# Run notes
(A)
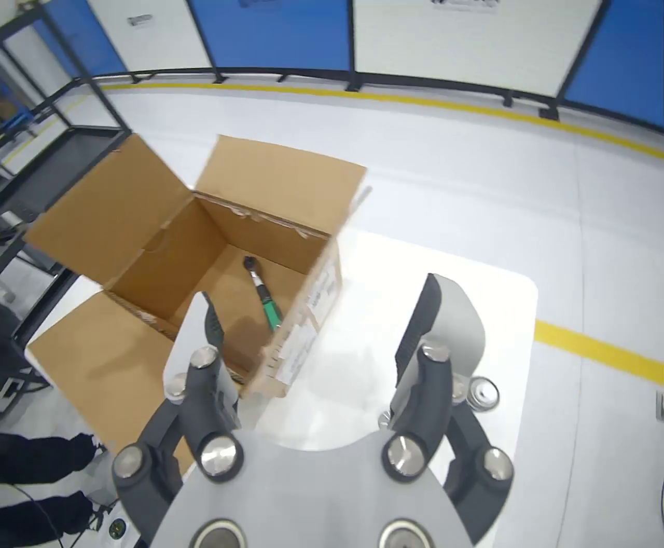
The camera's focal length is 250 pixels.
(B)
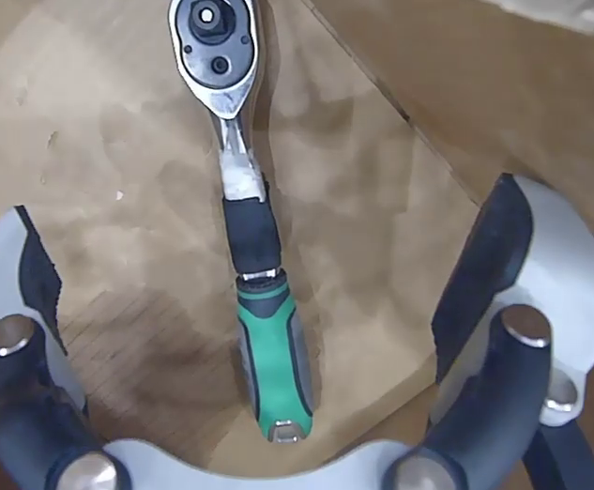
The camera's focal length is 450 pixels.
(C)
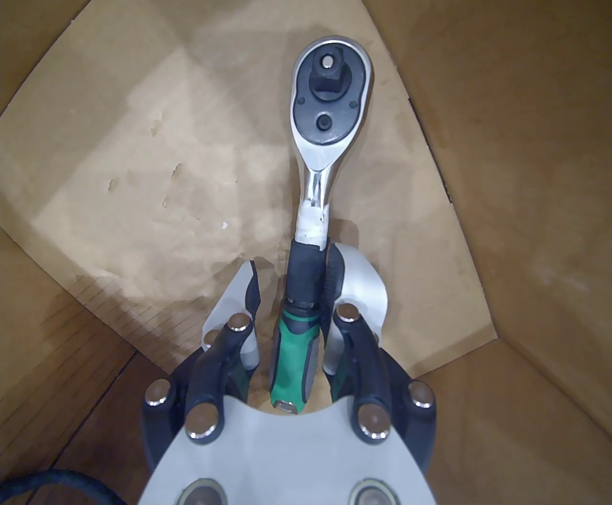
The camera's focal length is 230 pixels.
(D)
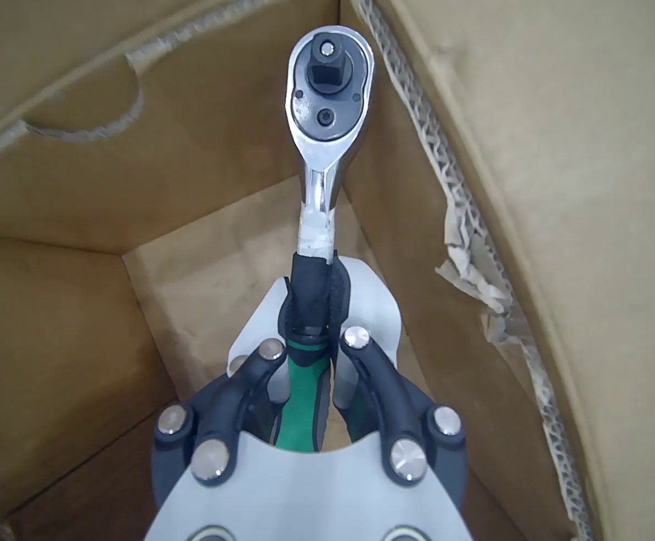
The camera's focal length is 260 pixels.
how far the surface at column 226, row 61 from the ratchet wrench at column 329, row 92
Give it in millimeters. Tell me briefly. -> Just about 53 millimeters.
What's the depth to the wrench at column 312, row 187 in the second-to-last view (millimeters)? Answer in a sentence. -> I'd say 104 millimeters.
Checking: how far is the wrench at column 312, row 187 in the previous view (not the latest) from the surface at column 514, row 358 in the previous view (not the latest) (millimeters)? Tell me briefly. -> Close to 175 millimeters.
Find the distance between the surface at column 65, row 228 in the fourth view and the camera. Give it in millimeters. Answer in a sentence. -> I'd estimate 167 millimeters.
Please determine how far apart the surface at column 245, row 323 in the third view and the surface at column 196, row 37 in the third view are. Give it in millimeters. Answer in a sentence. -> It's about 120 millimeters.
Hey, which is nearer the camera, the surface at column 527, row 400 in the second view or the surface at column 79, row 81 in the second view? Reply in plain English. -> Looks like the surface at column 527, row 400 in the second view.
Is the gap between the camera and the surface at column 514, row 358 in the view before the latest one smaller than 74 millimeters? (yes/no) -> No.
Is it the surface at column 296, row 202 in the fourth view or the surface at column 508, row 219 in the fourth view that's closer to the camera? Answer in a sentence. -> It's the surface at column 508, row 219 in the fourth view.
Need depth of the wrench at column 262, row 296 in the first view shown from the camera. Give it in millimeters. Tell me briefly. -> Around 489 millimeters.
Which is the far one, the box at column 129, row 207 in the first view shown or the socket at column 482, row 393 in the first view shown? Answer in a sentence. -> The box sits farther back.
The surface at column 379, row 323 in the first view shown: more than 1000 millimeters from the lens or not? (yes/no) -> No.
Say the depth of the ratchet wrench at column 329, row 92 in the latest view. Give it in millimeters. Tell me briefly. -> Depth: 90 millimeters.
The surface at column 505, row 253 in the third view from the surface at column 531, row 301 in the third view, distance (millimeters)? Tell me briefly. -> approx 27 millimeters
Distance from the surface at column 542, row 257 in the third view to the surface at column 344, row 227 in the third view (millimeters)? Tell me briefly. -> Roughly 83 millimeters.
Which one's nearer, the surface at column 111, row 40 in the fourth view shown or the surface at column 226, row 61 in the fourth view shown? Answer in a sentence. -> Pretty sure it's the surface at column 111, row 40 in the fourth view shown.
